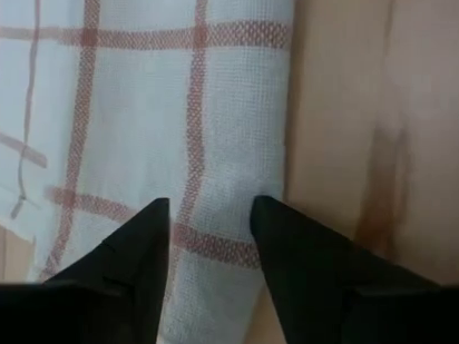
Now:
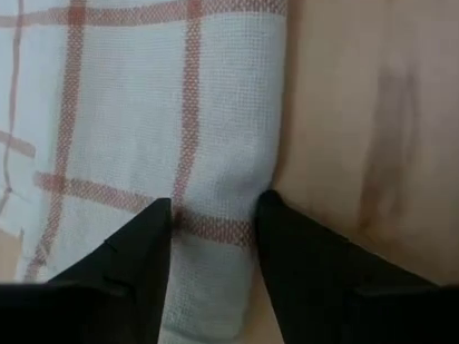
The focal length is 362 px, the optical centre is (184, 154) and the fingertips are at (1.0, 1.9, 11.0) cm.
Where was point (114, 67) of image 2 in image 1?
[124, 89]
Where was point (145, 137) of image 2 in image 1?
[153, 158]
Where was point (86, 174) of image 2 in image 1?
[96, 190]
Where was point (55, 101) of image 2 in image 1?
[67, 118]
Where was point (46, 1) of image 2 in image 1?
[61, 20]
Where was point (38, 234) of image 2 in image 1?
[49, 245]
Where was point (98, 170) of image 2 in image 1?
[108, 187]
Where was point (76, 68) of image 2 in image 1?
[87, 88]
